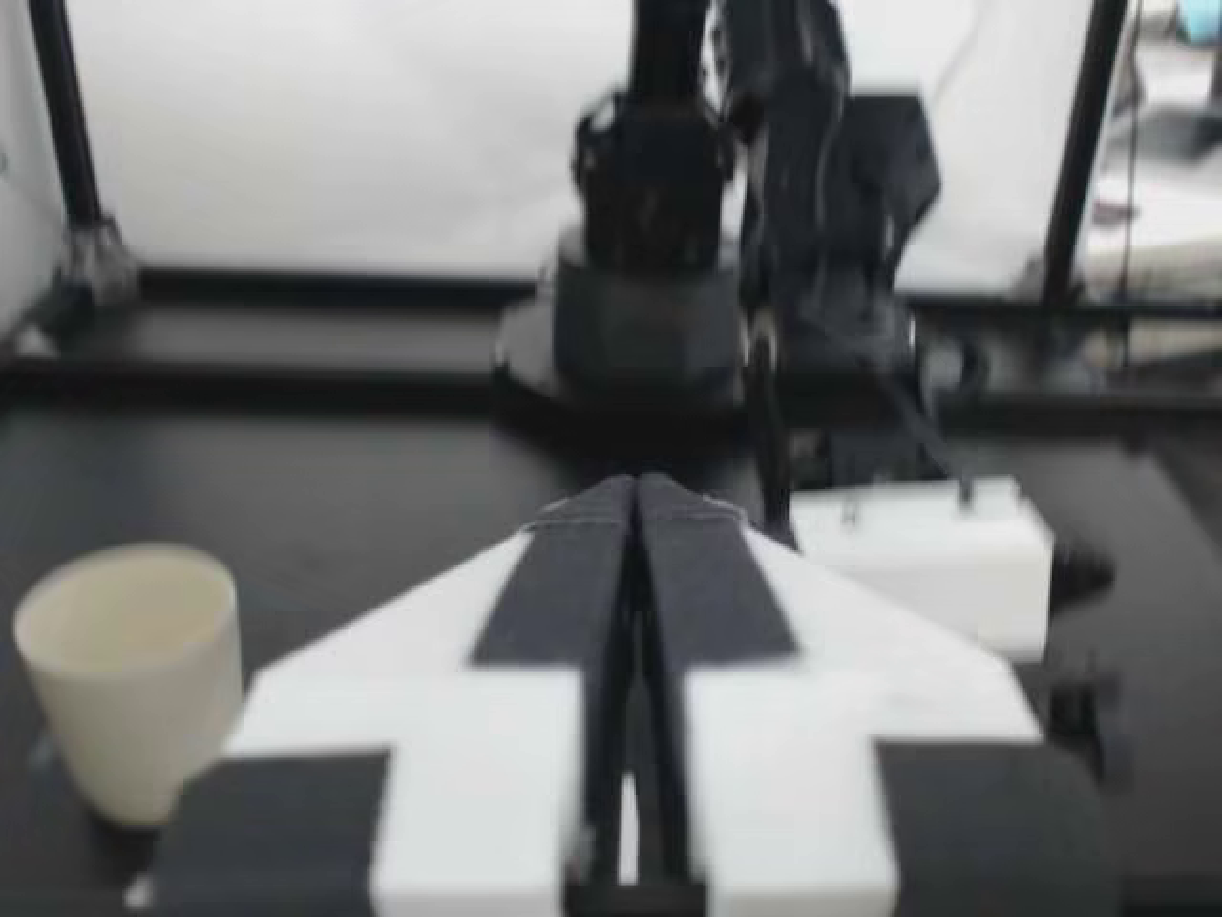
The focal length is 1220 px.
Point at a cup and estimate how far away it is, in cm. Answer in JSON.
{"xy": [128, 648], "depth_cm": 46.1}
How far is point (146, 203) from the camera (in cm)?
84.0
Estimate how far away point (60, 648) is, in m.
0.439
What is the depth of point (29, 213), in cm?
74.5
